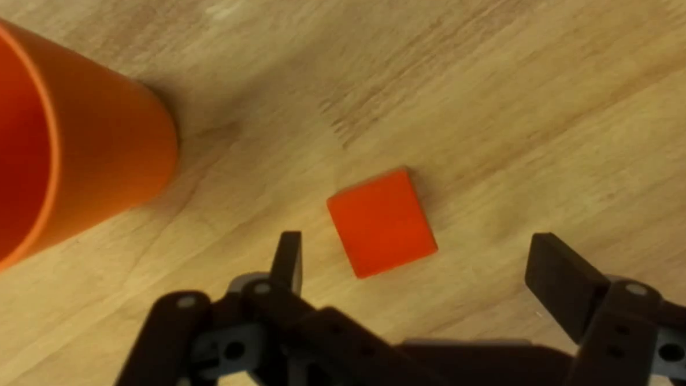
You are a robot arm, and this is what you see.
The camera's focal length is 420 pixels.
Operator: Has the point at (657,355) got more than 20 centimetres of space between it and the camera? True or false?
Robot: false
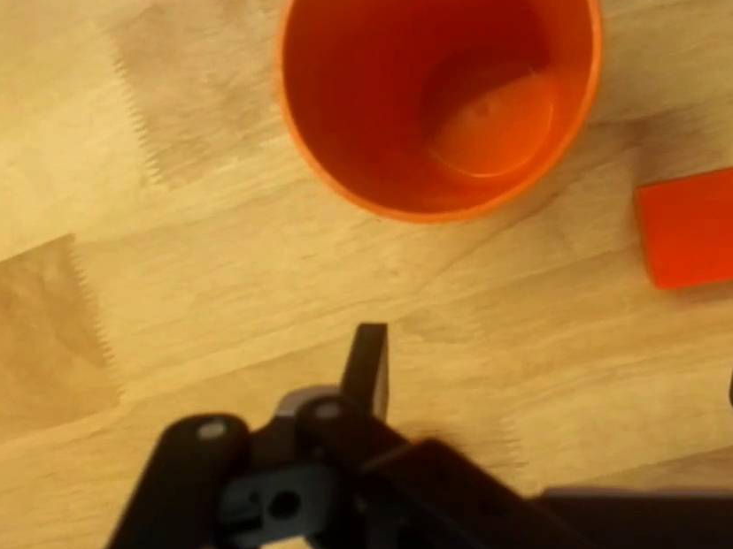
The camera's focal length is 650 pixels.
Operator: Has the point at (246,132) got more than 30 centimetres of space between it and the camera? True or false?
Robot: false
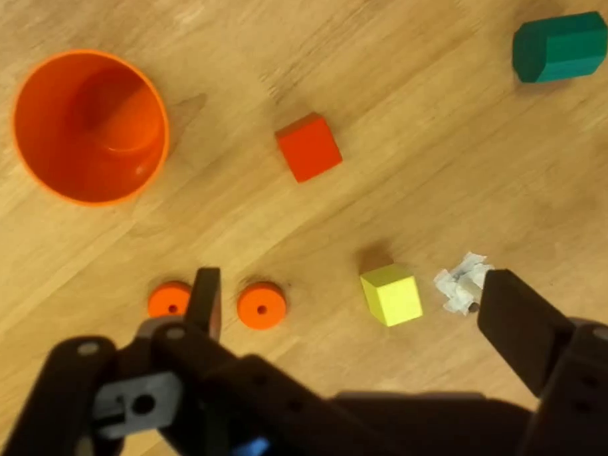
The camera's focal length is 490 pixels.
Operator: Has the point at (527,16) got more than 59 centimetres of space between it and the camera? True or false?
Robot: false
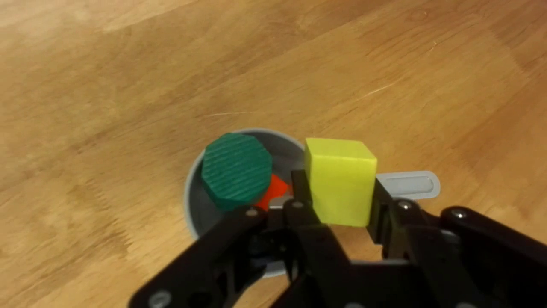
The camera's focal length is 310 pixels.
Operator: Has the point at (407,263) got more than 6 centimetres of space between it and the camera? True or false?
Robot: true
